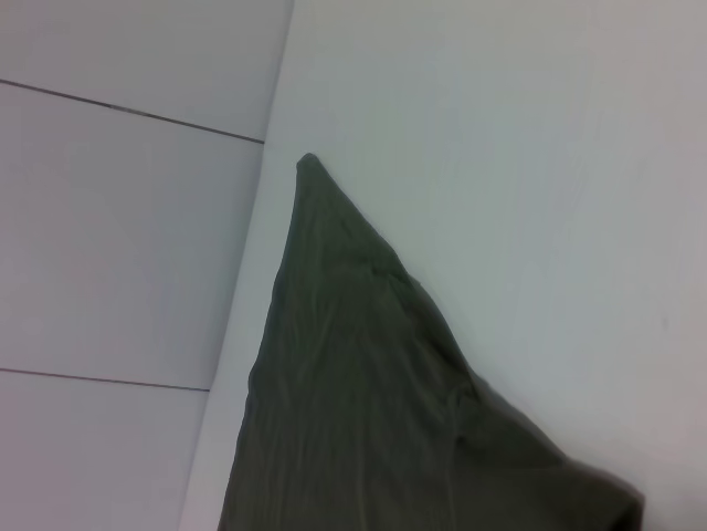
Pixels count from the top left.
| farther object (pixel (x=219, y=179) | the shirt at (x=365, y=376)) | pixel (x=219, y=179) |
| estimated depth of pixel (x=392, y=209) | 43.5 centimetres |
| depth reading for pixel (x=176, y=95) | 88.8 centimetres |
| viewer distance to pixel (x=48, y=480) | 103.6 centimetres |
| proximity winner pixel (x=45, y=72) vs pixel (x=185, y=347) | pixel (x=45, y=72) |
